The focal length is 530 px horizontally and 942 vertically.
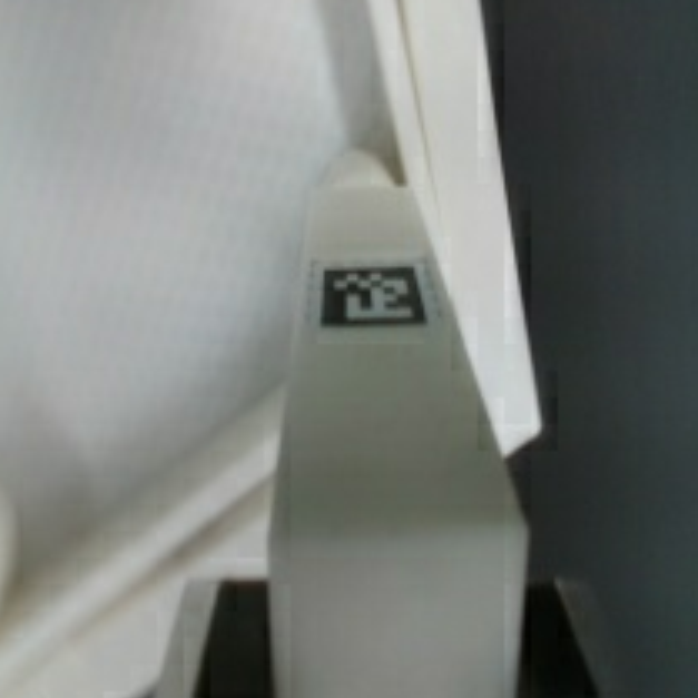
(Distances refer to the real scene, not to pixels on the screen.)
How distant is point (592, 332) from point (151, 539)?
169 mm

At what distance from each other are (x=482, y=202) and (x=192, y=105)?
0.325 ft

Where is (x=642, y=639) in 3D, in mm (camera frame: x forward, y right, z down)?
(233, 129, 72)

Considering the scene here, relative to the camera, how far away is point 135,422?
20.2cm

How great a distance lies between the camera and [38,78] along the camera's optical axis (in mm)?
177

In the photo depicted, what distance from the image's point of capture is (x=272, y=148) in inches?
7.25

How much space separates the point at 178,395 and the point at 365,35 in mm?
102

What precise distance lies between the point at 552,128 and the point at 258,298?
0.111m

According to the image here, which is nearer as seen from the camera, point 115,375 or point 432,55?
point 432,55

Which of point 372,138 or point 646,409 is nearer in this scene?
point 372,138

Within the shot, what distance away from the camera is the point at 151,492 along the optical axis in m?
0.200

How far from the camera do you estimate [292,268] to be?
7.59 inches

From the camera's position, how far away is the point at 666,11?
0.182 m

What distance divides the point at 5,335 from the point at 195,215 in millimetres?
75

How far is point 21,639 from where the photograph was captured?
0.189 meters

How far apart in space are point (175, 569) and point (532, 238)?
0.146 m

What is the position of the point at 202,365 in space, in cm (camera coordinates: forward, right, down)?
(19.9, -5.5, 0.4)

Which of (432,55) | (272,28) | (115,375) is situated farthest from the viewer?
(115,375)

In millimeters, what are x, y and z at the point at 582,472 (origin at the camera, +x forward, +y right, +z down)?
(216, 95, 28)

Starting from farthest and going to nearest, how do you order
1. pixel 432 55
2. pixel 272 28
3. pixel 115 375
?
pixel 115 375 → pixel 272 28 → pixel 432 55

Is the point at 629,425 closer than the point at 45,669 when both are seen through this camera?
No

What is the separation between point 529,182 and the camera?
19.1 centimetres

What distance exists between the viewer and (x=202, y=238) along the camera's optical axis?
0.189 m
